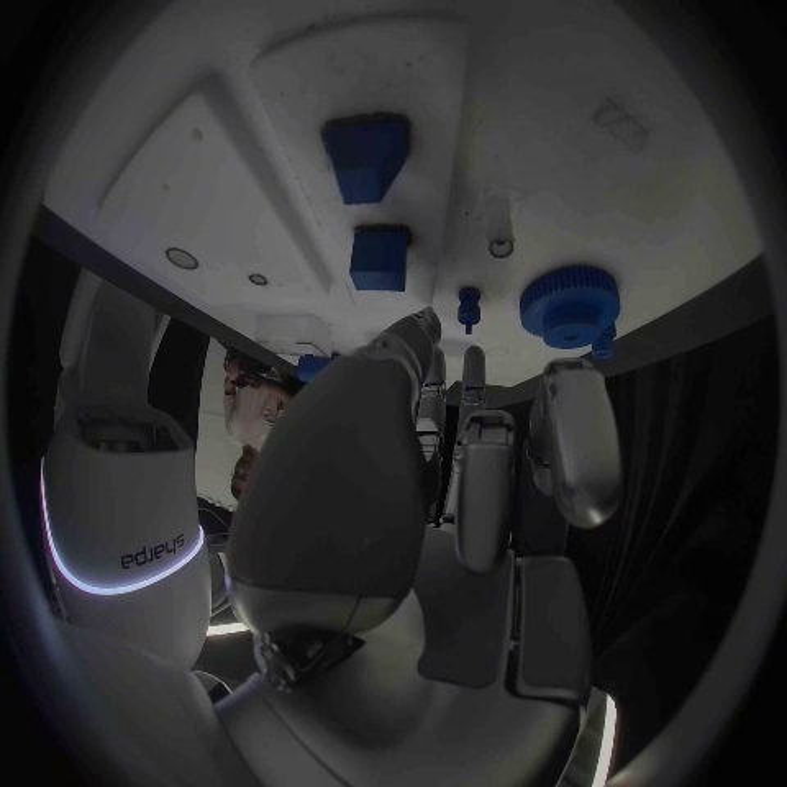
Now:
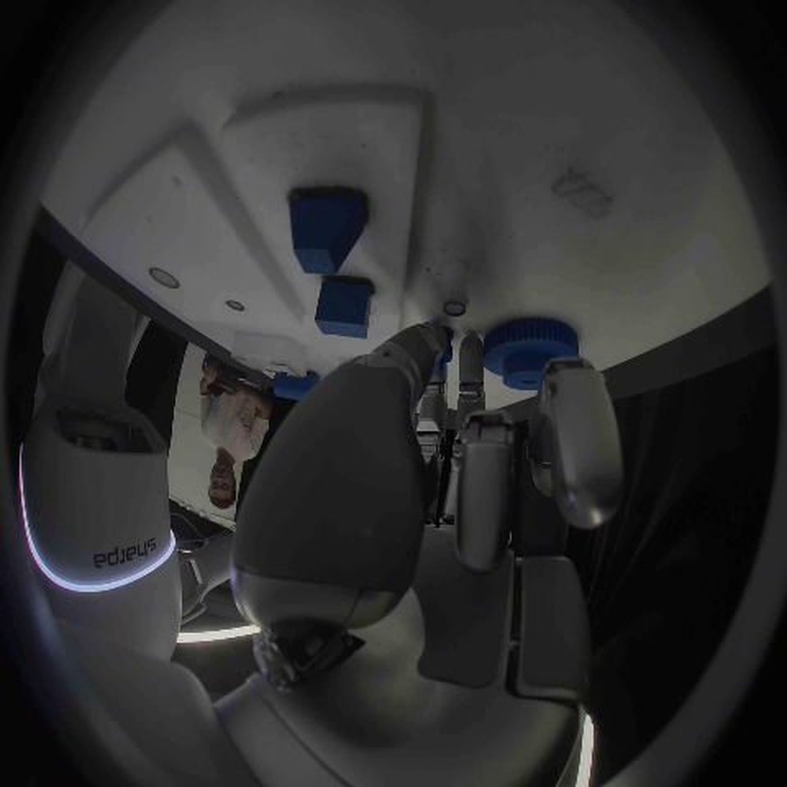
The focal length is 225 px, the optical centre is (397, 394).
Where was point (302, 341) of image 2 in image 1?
[328, 318]
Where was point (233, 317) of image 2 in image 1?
[255, 296]
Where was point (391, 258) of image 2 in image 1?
[432, 196]
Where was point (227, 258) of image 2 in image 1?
[249, 220]
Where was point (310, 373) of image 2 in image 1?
[334, 354]
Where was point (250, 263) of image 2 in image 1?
[275, 222]
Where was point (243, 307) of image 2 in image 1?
[266, 281]
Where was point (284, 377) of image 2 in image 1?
[309, 360]
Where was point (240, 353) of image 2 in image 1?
[263, 336]
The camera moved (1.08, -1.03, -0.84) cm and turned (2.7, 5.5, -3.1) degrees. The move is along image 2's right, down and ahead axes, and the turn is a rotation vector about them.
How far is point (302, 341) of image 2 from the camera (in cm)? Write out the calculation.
In image 1: (328, 318)
Lens distortion: too large to triangulate
Estimated depth ≈ 19.2 cm
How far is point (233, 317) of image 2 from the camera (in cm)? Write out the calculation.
In image 1: (255, 296)
Lens distortion: too large to triangulate
Estimated depth ≈ 13.6 cm
